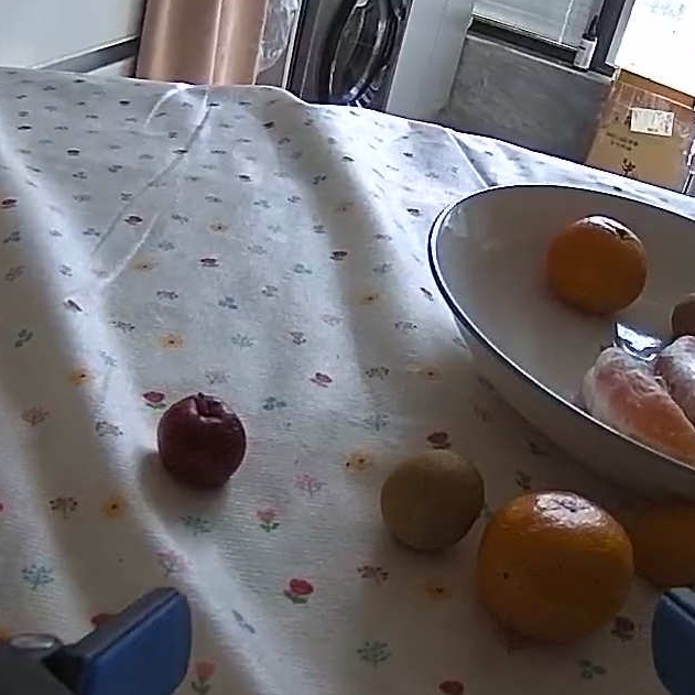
Looking at a transparency of this image from its reverse side, is the small dark red fruit seen at (198,432) to the left or right?
right

Putting the orange seen at (553,562) and the brown round fruit seen at (431,502) in a lunchbox without changing their sideways order in the image, on which side does the brown round fruit seen at (431,502) end up: right or left?
left

Rotate the picture 90 degrees anticlockwise: which edge, bottom or top, is the orange seen at (553,562) now closer to?
top

Suppose the image were accidentally flipped horizontally. Would the small dark red fruit seen at (198,432) then show up to the right or left of the brown round fruit seen at (431,502)?
right

